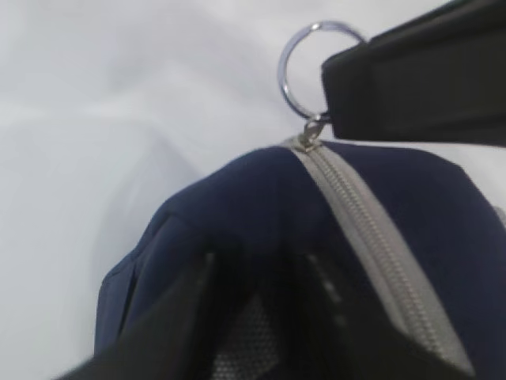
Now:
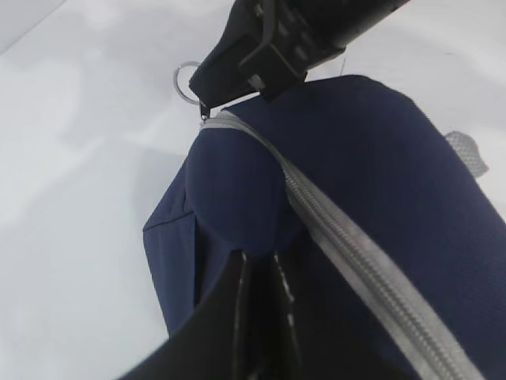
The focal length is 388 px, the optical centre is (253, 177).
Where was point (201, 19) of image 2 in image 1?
[226, 29]
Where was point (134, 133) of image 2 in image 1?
[105, 125]
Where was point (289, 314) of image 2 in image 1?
on the gripper
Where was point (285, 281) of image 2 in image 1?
on the gripper
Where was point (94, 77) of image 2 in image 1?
[81, 43]
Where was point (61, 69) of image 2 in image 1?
[44, 18]
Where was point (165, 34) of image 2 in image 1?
[182, 29]
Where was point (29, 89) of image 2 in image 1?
out of view
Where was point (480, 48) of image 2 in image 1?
[489, 171]
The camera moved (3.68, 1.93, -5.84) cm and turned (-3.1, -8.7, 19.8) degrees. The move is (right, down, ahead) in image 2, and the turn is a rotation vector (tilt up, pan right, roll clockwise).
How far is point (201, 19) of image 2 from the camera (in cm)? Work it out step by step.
Match in image 1: (226, 29)
Lens distortion: small
With the camera's turn undone = (226, 29) rotated by (3.1, 8.7, -19.8) degrees = (231, 14)
Disparity in x = 231 - 201 = 30 px
Pixels from centre = 231 - 253 = -22 px
Depth = (focal length * move right - pixels from centre * move ahead) / disparity = (388 * 3.68 - (-22) * (-5.84)) / 30 = (1427.84 - 128.48) / 30 = 1299.36 / 30 = 43.3 cm
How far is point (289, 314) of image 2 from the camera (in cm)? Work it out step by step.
Match in image 1: it moves with the camera, so can't triangulate
Depth by eye ~ 8.0 cm
